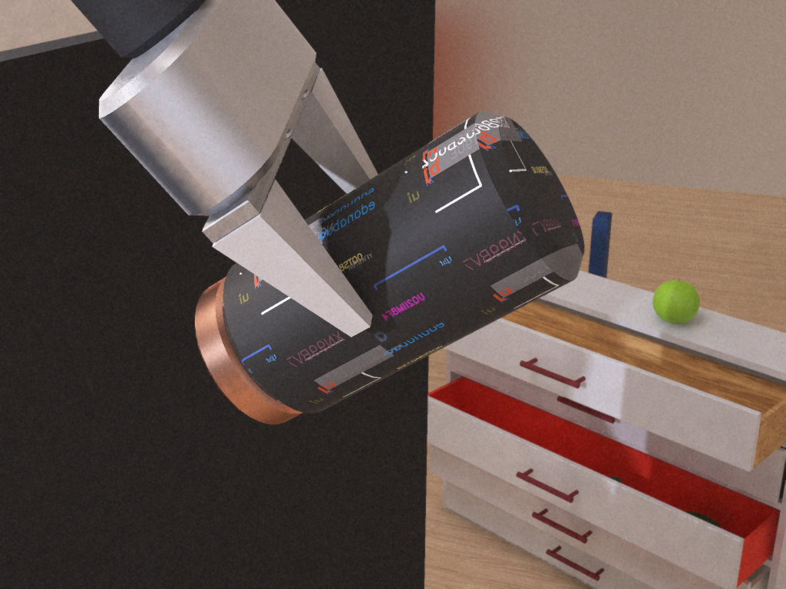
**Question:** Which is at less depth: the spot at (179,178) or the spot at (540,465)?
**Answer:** From the camera's viewpoint, the closer of the spot at (179,178) and the spot at (540,465) is the spot at (179,178).

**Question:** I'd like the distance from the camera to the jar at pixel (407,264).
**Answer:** In camera coordinates, the jar at pixel (407,264) has a depth of 361mm.

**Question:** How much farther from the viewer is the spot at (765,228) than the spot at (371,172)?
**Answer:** The spot at (765,228) is more remote from the camera than the spot at (371,172) by 3871mm.

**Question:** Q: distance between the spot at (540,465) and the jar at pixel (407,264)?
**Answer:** A string stretched from the spot at (540,465) to the jar at pixel (407,264) would measure 1650mm.

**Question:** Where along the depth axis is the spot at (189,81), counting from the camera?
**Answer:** From where the picture was taken, the spot at (189,81) is about 311mm away.

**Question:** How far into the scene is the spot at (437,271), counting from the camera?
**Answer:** The spot at (437,271) is at a depth of 358mm.

